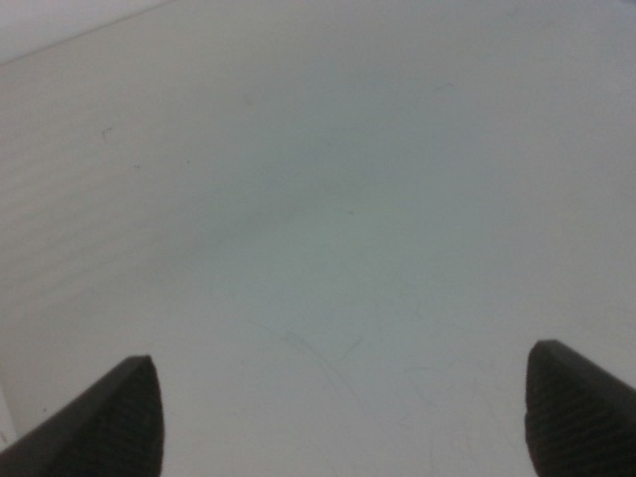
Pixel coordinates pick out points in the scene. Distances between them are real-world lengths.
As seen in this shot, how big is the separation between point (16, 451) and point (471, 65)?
19.06 inches

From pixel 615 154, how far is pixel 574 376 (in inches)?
15.64

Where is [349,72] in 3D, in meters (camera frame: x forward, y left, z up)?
(0.510, -0.026, 0.141)

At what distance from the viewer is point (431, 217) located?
0.429 metres

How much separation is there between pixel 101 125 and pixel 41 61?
104 mm

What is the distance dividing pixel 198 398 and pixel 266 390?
0.141 ft

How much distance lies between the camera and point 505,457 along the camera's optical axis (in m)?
0.342

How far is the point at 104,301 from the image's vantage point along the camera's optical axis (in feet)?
1.365

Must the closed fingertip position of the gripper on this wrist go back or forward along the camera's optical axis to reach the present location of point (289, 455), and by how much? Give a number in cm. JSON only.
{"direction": "forward", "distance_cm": 23.4}

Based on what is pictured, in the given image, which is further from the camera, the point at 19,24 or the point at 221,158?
the point at 19,24

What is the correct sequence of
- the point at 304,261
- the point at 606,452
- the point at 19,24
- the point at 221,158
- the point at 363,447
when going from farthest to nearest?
the point at 19,24 → the point at 221,158 → the point at 304,261 → the point at 363,447 → the point at 606,452

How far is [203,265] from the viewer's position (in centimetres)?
42.5

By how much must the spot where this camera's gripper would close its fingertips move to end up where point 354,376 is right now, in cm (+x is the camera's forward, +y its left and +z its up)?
(25.5, -1.6, -5.5)

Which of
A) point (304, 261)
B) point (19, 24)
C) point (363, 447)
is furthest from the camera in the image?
point (19, 24)

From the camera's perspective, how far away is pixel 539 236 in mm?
414

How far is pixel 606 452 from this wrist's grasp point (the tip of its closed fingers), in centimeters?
4.7

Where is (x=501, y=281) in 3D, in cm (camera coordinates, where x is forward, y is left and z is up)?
(39.9, -12.2, -2.9)

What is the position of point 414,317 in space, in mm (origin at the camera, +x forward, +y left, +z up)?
(391, -63, -52)

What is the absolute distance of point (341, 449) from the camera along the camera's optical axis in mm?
352

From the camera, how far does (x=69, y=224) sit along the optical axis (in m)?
0.452

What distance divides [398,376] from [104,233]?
0.237 metres

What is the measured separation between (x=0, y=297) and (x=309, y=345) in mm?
220

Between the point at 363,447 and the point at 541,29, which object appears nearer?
the point at 363,447

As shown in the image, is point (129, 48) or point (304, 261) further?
point (129, 48)

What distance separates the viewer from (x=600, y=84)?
0.479 m

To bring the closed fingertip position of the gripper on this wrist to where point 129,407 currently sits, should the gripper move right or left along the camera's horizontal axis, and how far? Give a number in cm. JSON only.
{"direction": "left", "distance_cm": 3.8}

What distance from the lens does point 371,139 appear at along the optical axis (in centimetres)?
47.0
